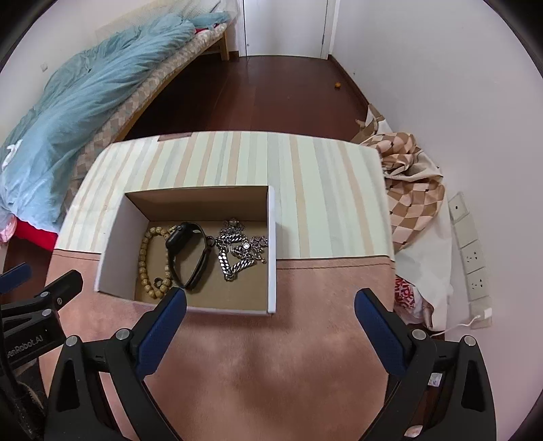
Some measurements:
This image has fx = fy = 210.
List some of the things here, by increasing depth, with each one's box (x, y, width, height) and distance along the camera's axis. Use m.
- wooden bead bracelet: [138, 227, 34, 72]; 0.218 m
- open cardboard box: [95, 186, 181, 129]; 0.222 m
- black fitness band: [166, 222, 48, 68]; 0.222 m
- silver chain bracelet: [215, 218, 53, 63]; 0.246 m
- brown checkered cloth: [361, 133, 84, 119]; 0.543 m

